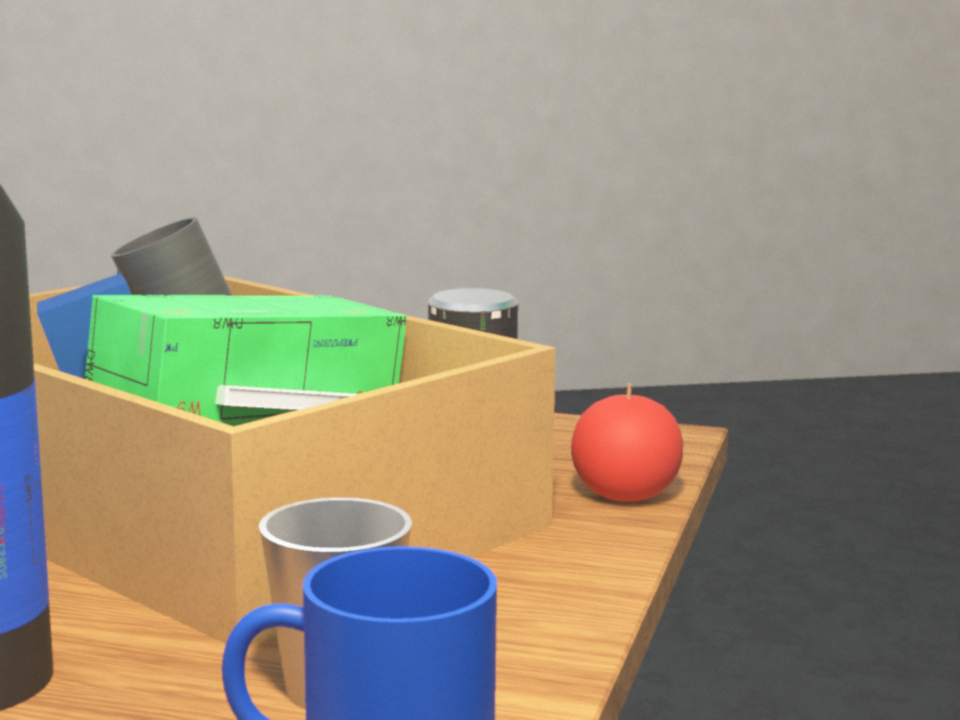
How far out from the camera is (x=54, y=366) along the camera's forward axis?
44.16 inches

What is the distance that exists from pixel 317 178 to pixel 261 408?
2564 millimetres

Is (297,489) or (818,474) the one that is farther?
(818,474)

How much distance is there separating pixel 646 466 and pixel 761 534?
1814 millimetres

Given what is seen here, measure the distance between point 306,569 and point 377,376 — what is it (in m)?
0.314

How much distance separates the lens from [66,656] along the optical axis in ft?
2.604

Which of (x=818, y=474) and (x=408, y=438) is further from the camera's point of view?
(x=818, y=474)

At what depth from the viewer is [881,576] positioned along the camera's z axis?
2.565 m

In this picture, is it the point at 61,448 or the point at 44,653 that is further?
the point at 61,448

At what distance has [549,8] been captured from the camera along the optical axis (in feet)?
11.384

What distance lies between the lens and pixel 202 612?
2.691ft

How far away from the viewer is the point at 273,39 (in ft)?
11.022

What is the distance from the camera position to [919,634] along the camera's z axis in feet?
7.672

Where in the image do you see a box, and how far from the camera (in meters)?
[240,348], 0.918 meters

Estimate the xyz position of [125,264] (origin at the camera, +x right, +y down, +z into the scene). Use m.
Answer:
(-0.246, -0.066, 1.049)

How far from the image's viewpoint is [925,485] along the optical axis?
303.0 cm

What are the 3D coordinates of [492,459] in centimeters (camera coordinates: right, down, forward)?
(0.8, 6.1, 93.3)

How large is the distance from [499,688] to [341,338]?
298 millimetres
